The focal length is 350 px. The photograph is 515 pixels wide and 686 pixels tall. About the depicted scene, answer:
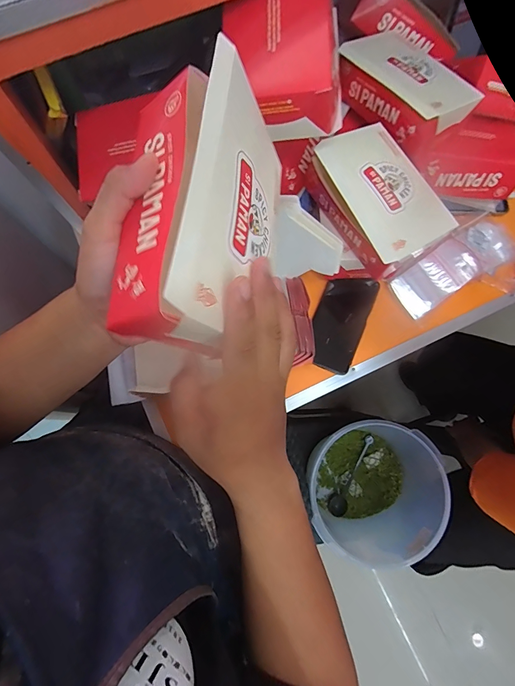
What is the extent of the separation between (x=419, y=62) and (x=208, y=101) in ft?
1.444

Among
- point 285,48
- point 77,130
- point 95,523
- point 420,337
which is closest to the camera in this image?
point 95,523

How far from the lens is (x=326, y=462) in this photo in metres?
0.837

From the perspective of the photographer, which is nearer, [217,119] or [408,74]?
[217,119]

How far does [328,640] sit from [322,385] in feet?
0.983

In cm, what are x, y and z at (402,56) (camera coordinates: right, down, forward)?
(19.6, -38.9, 47.3)

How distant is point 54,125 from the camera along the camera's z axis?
42.8cm

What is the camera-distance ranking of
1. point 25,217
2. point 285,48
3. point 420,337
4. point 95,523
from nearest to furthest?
point 95,523 → point 285,48 → point 420,337 → point 25,217

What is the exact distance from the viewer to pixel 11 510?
8.82 inches

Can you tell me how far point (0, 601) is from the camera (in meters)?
0.155

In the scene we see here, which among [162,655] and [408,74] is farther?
[408,74]

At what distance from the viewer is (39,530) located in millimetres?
223

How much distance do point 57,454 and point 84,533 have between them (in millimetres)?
103

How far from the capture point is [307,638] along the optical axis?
0.283 meters

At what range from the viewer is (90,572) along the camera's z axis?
21.4 cm

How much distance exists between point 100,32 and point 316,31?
233 millimetres

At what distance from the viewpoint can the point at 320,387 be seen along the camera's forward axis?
0.523 m

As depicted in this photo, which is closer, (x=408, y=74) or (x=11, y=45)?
(x=11, y=45)

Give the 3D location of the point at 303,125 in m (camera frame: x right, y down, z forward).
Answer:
(0.049, -0.230, 0.369)

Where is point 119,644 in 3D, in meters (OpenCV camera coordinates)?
(-0.075, 0.163, 0.189)

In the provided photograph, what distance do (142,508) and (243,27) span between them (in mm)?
483

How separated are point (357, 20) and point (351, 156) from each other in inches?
10.36

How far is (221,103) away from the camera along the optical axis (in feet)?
0.680
